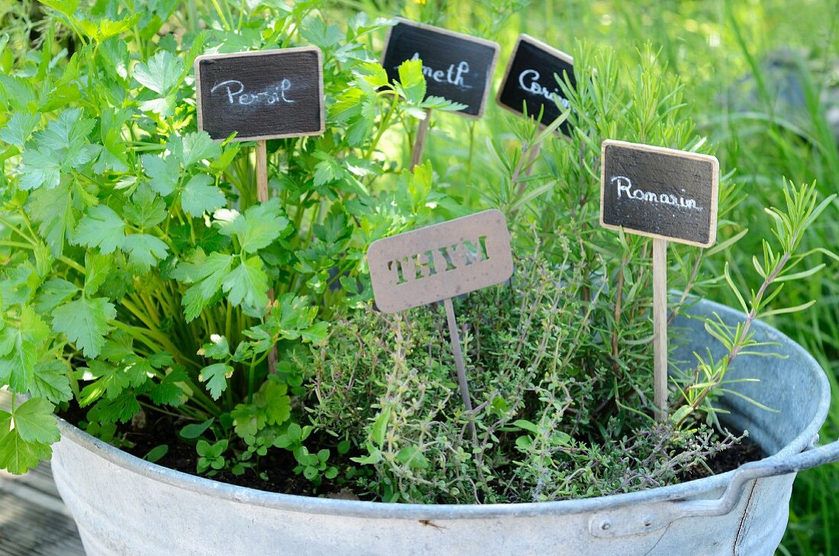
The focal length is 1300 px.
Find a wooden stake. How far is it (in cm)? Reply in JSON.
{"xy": [261, 200], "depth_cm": 95.4}
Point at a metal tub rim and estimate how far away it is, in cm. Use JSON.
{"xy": [463, 512], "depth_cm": 76.7}
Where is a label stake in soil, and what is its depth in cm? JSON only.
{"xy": [260, 104], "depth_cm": 92.9}
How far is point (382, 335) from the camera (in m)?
0.924
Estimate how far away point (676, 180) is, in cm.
88.1
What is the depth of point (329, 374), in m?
0.939
